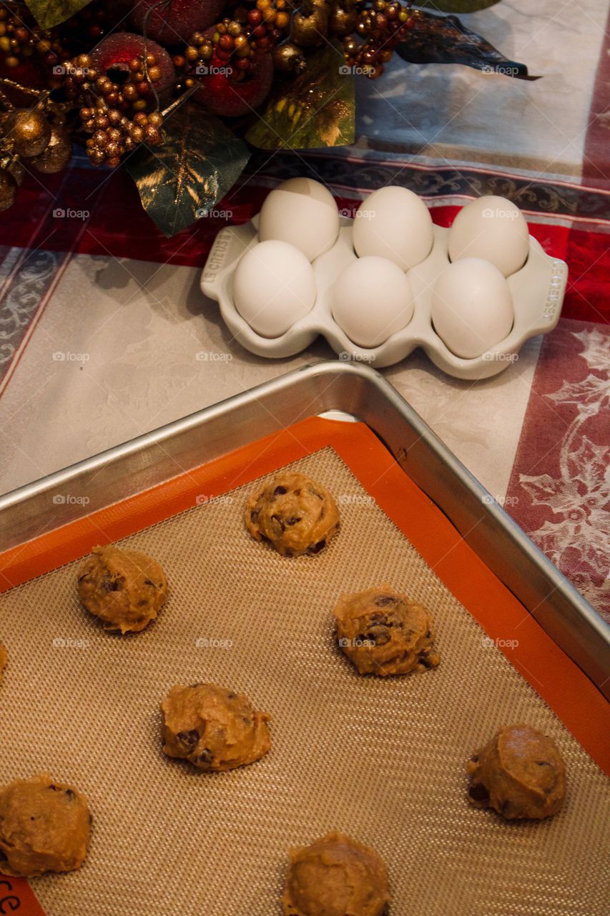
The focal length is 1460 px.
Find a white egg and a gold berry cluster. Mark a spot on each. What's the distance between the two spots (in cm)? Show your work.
White egg: pixel (472, 307), depth ≈ 81.8 cm
Gold berry cluster: pixel (117, 132), depth ≈ 78.1 cm
Difference in the image plane ≈ 21.3 cm
Depth difference = 81.8 - 78.1 = 3.7 cm
Total distance = sqrt(difference in the image plane^2 + depth difference^2) = sqrt(21.3^2 + 3.7^2) = 21.6 cm
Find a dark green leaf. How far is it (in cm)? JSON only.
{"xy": [454, 46], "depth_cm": 88.6}
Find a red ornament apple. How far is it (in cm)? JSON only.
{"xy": [126, 52], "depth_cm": 78.4}
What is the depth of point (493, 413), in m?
0.845
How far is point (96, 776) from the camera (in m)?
0.707
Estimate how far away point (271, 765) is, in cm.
70.8
